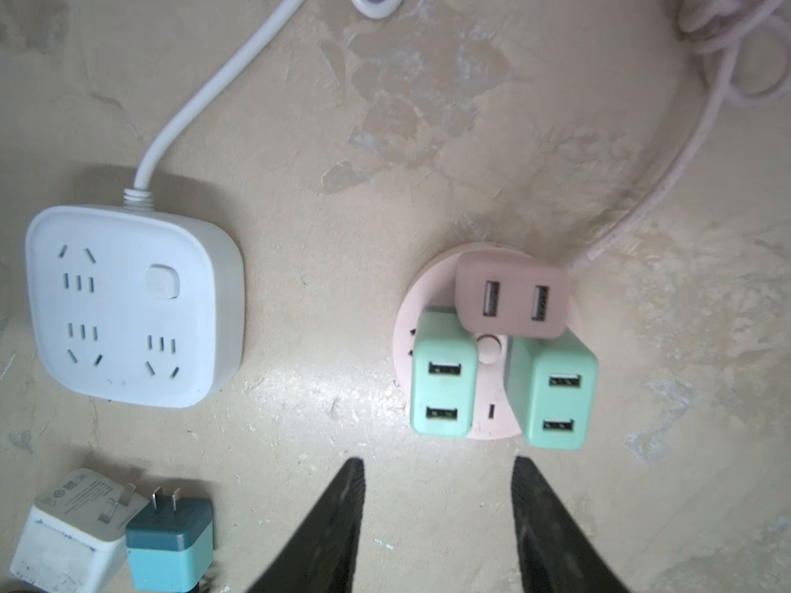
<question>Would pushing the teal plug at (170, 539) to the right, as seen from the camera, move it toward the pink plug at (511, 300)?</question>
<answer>yes</answer>
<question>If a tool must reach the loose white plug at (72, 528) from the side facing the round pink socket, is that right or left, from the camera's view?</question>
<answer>right</answer>
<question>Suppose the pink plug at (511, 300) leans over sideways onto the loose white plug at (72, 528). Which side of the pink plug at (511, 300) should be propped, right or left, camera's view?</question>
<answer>left</answer>
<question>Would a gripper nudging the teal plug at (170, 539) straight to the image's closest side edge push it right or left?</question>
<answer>left</answer>
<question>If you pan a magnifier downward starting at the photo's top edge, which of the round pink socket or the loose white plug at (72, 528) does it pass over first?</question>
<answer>the round pink socket</answer>
